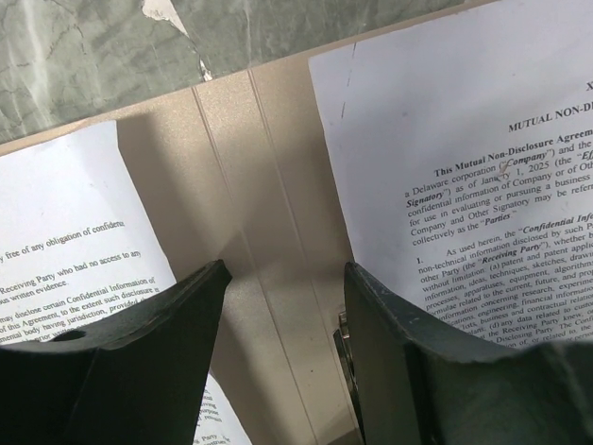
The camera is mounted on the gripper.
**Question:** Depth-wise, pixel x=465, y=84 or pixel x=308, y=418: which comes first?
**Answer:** Looks like pixel x=465, y=84.

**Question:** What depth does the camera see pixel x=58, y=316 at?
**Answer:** 15.5 cm from the camera.

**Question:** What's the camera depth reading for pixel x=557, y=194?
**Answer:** Pixel x=557, y=194 sits about 14.4 cm away.

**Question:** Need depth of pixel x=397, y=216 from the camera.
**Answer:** The camera is 14.5 cm from pixel x=397, y=216.

